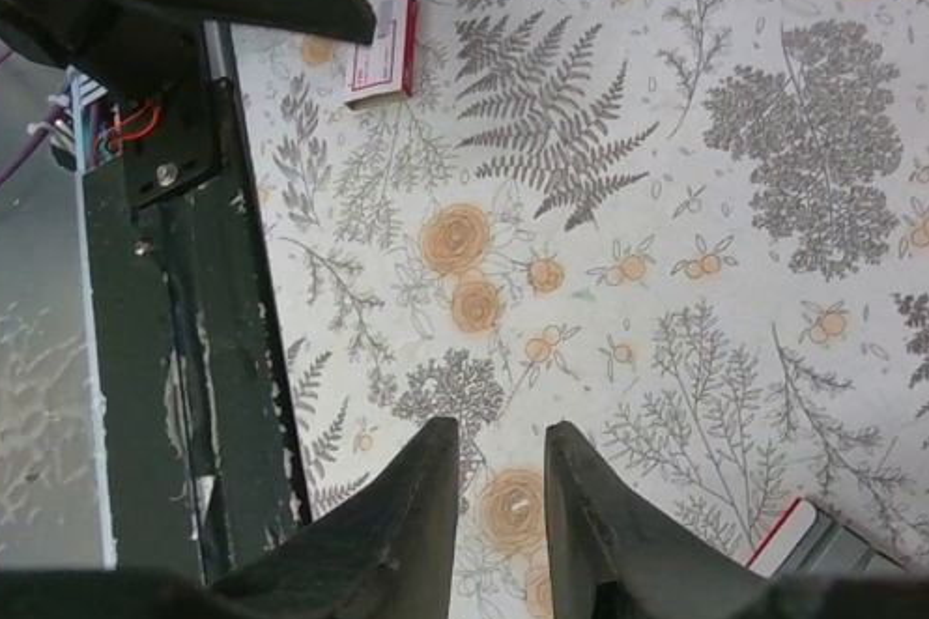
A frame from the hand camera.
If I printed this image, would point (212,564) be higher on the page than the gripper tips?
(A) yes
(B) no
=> (B)
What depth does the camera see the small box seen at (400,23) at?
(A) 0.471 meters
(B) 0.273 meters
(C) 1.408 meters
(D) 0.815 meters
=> (A)
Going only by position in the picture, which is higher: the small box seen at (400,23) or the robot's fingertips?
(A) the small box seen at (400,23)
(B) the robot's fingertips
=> (A)
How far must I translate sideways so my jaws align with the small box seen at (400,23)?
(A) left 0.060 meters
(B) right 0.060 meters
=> (A)
